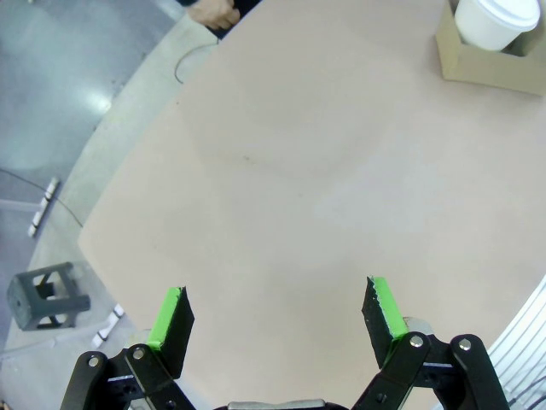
the carrier at pixel (490, 64) depth estimate (cm):
28.5
pixel (67, 225) depth (from camera) (cm):
168.0
depth of pixel (230, 366) (cm):
41.0
camera depth of pixel (345, 98) (cm):
39.3
range to pixel (481, 393) (cm):
6.2
viewer distance to pixel (540, 217) (cm):
31.3
